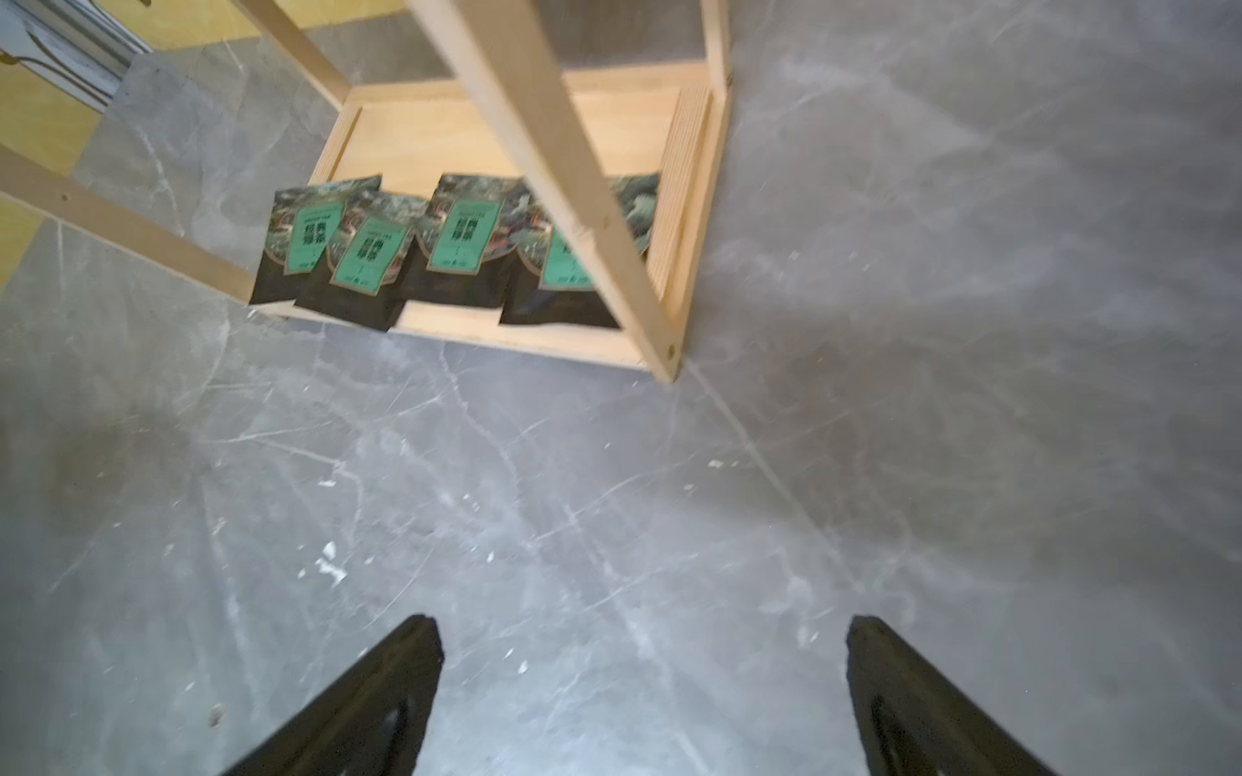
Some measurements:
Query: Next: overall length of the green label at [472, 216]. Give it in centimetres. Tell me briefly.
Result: The overall length of the green label at [472, 216] works out to 5 centimetres.
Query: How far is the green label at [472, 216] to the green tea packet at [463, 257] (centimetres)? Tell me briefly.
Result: Straight-line distance, the green label at [472, 216] to the green tea packet at [463, 257]: 3 centimetres.
